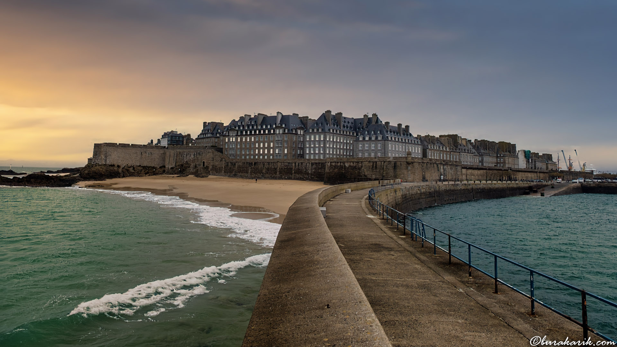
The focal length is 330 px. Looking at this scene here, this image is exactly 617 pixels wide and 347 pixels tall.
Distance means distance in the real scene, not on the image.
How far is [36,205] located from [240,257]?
31936mm

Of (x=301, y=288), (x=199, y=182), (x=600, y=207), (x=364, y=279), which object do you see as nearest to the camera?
(x=301, y=288)

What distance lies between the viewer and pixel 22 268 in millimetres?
12297

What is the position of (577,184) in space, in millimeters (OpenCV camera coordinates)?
(63035, 2600, 77938)

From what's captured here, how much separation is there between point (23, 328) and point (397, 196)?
1148 inches

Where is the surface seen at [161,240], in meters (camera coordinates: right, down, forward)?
(-6.90, 3.15, 15.55)

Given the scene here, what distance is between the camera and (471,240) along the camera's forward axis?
20.8m

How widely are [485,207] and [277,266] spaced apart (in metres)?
43.3

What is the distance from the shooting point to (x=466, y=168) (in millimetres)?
74812

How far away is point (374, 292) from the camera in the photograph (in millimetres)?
6137

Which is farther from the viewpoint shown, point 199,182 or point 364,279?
point 199,182

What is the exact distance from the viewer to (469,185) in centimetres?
5622

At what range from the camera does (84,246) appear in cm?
1530

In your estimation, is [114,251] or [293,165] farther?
[293,165]

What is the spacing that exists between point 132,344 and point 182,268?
15.3ft

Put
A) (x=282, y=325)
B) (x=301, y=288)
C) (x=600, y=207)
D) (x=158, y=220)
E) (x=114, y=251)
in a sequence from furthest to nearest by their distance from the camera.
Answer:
(x=600, y=207), (x=158, y=220), (x=114, y=251), (x=301, y=288), (x=282, y=325)

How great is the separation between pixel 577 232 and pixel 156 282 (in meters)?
30.0

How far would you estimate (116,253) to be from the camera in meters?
13.8

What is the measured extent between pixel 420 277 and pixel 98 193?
159 ft

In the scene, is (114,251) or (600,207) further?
(600,207)

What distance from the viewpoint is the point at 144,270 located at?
11.4 metres

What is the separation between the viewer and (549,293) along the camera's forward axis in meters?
11.8

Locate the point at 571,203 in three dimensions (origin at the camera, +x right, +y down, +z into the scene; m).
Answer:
(41.92, 4.73, 52.91)
